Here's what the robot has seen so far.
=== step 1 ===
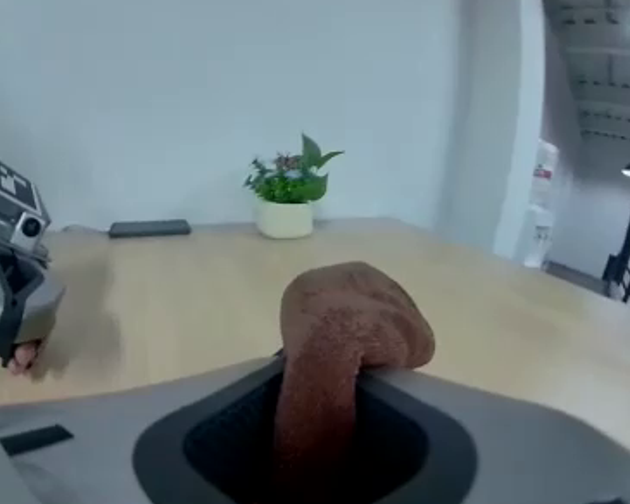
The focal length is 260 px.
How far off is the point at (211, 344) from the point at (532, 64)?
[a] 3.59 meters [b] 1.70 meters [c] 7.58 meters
b
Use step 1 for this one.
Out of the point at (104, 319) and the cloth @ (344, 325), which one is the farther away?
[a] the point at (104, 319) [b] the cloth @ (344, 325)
a
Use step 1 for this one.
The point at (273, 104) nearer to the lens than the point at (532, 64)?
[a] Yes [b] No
a
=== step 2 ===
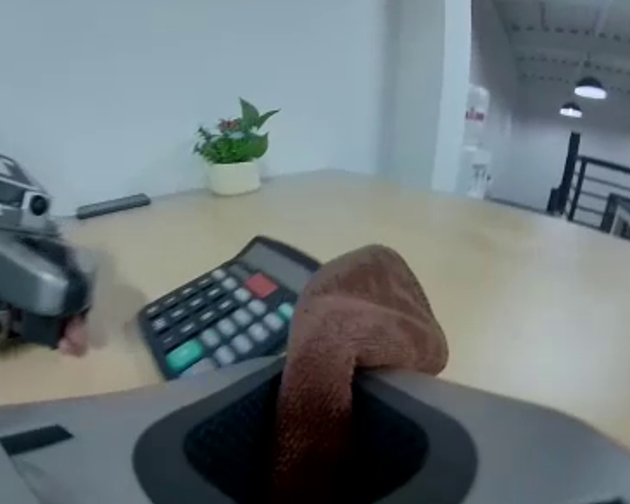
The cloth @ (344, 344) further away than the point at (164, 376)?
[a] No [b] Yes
a
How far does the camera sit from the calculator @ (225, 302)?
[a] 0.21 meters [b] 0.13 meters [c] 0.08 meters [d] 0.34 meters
a
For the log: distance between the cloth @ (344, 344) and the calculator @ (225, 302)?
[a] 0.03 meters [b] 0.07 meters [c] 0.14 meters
c
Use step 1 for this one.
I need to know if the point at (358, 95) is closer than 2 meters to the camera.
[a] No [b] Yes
b
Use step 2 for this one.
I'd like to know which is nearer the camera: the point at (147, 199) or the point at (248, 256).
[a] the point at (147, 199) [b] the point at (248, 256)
b
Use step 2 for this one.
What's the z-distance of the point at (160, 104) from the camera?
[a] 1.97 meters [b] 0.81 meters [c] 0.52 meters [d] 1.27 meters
c
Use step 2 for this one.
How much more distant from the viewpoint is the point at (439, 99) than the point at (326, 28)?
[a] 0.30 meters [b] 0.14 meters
a
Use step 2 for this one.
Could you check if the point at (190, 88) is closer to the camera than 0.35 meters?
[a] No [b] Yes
a
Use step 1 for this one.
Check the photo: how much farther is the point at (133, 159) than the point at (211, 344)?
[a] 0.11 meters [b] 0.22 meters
b
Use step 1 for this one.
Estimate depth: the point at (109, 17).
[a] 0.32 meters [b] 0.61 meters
a
